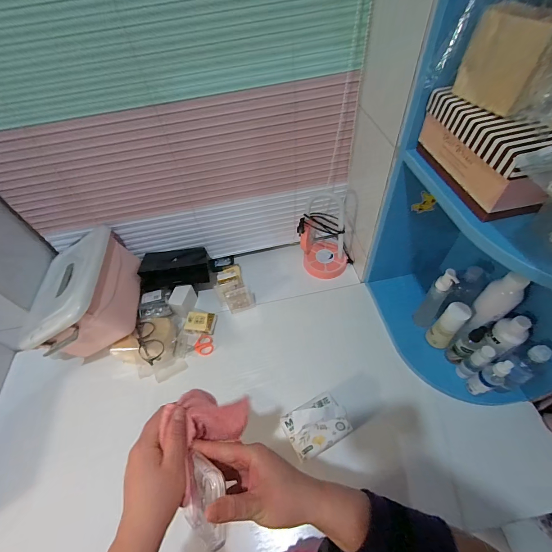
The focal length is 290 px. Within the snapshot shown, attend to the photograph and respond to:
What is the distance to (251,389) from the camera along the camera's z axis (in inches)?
26.84

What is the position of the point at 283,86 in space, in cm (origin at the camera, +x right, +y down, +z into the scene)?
(1.5, -38.6, 59.1)

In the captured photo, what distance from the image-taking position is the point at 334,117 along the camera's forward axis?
2.019 ft

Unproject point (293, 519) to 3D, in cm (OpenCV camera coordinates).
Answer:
(1.8, 24.5, 29.2)

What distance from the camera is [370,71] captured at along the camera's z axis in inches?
22.38

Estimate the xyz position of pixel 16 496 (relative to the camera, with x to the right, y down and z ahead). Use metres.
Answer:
(-0.543, 0.463, 0.609)

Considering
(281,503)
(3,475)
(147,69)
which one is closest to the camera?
(281,503)

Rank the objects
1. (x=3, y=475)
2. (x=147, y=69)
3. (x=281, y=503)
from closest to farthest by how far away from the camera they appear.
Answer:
(x=281, y=503) → (x=147, y=69) → (x=3, y=475)

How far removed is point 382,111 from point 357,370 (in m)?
0.57

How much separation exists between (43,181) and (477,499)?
1087mm

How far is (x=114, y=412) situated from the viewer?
0.69 meters

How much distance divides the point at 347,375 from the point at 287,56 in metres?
0.68

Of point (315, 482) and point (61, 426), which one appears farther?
point (61, 426)

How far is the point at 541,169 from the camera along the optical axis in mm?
326

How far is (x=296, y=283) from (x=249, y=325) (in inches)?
7.75

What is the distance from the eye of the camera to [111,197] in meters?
0.72

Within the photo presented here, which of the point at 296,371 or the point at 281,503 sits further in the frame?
the point at 296,371

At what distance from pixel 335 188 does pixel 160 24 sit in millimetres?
506

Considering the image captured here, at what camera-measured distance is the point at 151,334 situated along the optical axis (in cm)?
70.1

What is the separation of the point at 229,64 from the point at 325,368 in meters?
0.67

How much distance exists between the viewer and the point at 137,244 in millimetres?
829

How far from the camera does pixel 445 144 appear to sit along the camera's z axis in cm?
43.2
